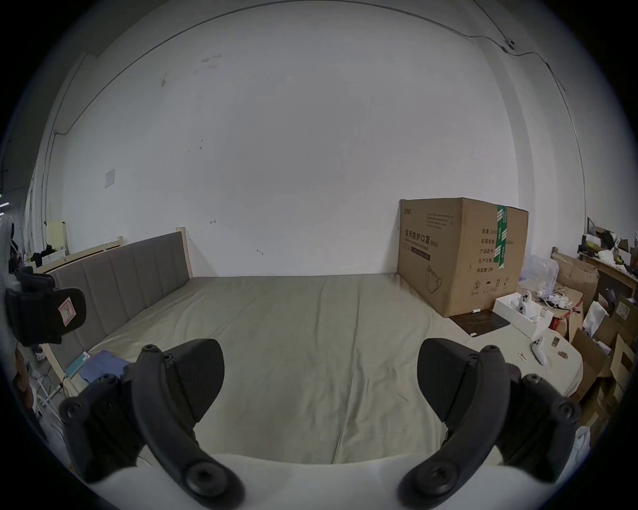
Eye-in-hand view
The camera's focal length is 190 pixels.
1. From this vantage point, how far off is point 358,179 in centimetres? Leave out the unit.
108.2
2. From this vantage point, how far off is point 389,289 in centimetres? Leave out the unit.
96.3
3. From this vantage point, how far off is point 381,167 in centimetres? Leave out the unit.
105.7
